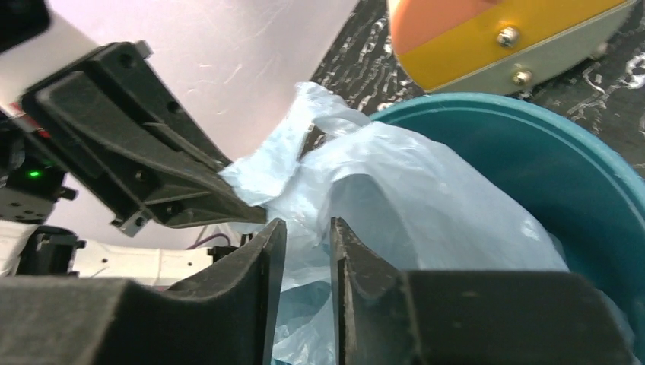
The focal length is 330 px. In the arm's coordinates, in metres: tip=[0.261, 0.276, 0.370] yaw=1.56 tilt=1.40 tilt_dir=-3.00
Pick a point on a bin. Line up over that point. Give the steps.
Bin: pixel (541, 157)
Where the gripper would land: (512, 300)
Gap right in the picture ≈ 0.087 m
Gap up in the picture ≈ 0.053 m
Picture right, in the arm's axes = (cos(yaw), sin(yaw)) = (cos(1.56), sin(1.56)) = (0.011, 1.000)
Picture up, in the arm's axes = (-sin(yaw), cos(yaw)) = (-1.000, 0.011)
Move = gap right × picture right + gap up × picture up = 0.087 × (0.011, 1.000) + 0.053 × (-1.000, 0.011) = (-0.052, 0.088) m
Goal = tip + move = (0.261, 0.276) + (-0.052, 0.088) = (0.209, 0.364) m
Distance to move = √((-0.052)² + 0.088²) = 0.102 m
Lined up before moving (within 0.02 m)? 0.102 ≥ 0.02, so no
